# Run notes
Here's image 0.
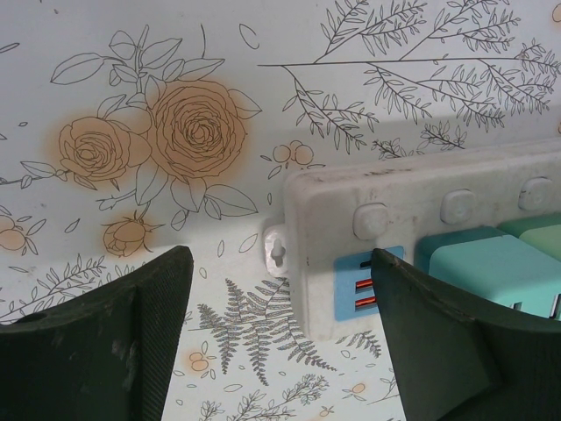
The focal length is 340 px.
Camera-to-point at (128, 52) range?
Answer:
12.9cm
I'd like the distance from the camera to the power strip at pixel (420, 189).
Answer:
14.5cm
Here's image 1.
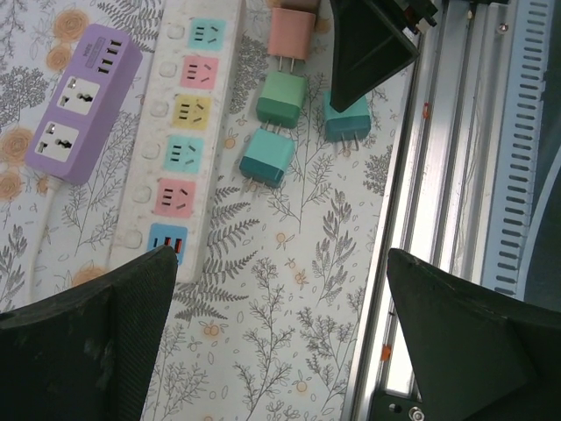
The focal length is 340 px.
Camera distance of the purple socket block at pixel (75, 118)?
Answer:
32.7cm
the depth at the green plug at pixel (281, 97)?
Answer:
32.8cm
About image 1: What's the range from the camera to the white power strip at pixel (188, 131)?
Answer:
32.1cm
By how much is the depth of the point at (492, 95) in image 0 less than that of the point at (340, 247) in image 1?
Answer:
15.9cm
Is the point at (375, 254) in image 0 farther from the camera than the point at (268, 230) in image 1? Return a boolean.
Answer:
false
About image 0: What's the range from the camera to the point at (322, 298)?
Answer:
15.2cm
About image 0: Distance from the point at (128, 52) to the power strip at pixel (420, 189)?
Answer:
12.8cm
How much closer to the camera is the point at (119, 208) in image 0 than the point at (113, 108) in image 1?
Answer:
20.2cm
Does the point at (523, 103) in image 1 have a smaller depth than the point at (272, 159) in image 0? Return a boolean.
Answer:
false
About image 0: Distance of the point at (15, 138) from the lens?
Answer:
13.1cm
